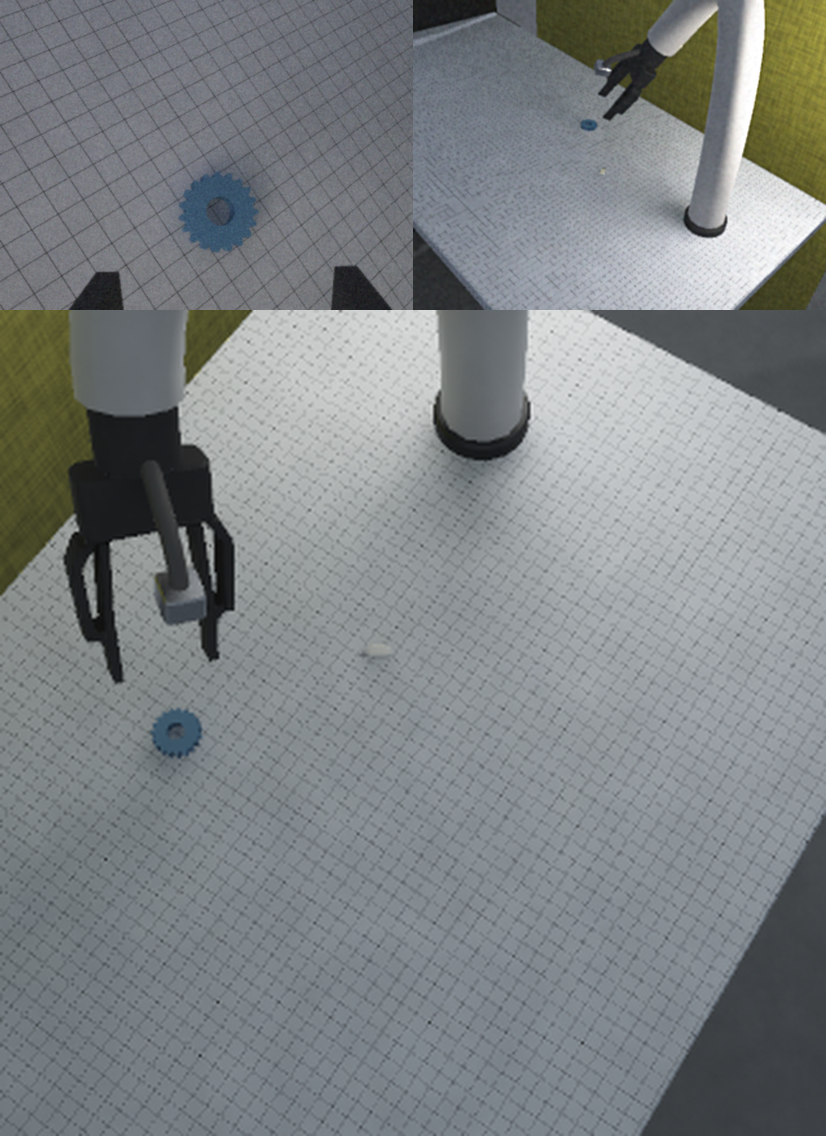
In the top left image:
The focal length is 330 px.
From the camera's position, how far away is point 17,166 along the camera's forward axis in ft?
0.55

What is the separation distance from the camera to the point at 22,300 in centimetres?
15.4

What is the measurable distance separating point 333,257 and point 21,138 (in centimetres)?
18.4

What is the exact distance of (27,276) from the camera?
157 millimetres

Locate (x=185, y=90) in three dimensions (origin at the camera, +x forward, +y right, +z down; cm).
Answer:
(19.7, -1.2, -3.8)

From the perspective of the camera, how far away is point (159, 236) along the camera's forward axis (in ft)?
0.57

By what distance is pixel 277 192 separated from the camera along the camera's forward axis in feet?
0.63

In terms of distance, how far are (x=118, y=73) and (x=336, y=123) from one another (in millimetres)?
140

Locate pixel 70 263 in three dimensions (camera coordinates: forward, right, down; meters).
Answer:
(0.162, -0.066, 0.053)

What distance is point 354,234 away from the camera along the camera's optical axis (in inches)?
7.73

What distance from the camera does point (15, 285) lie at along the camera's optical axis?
15.5cm

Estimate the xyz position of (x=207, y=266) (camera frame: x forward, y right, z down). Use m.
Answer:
(0.174, 0.001, 0.060)

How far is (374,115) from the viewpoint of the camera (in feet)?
0.73

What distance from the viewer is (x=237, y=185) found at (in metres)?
0.18
